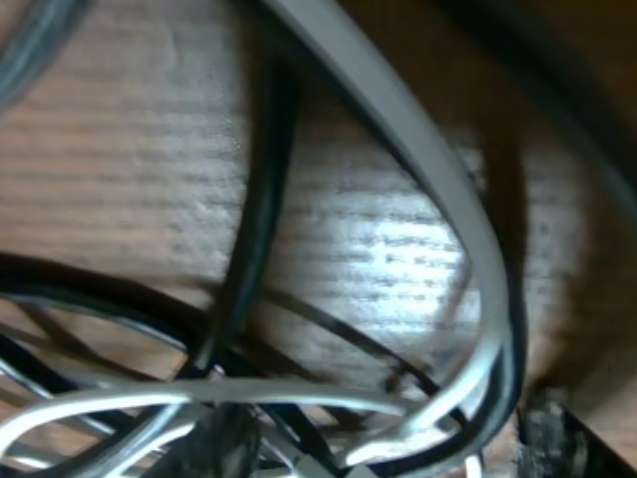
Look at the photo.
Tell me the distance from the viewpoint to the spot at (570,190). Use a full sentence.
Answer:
In this image, the depth of the spot at (570,190) is roughly 6.6 centimetres.
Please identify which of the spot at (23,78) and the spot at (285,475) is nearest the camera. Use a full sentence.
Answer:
Of the spot at (23,78) and the spot at (285,475), the one in front from the camera's view is the spot at (23,78).
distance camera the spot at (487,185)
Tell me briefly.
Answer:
The spot at (487,185) is at a depth of 6.8 centimetres.
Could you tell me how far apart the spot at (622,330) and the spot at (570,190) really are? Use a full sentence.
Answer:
The estimated distance from the spot at (570,190) to the spot at (622,330) is 2.6 centimetres.
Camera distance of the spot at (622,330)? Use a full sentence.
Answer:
Relative to the camera, the spot at (622,330) sits at a depth of 7.7 centimetres.
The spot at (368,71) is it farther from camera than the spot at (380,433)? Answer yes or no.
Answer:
no
